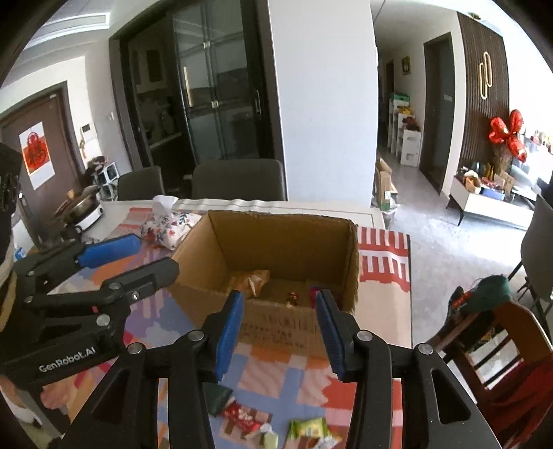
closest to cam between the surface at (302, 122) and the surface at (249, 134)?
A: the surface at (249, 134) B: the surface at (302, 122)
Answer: B
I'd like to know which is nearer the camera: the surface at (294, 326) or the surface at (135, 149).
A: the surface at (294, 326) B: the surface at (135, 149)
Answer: A
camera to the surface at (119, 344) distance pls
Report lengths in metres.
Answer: 0.06 metres.
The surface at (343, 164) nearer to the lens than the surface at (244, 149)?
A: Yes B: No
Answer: A
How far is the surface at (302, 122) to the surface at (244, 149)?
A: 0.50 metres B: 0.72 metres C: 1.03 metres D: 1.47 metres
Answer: A
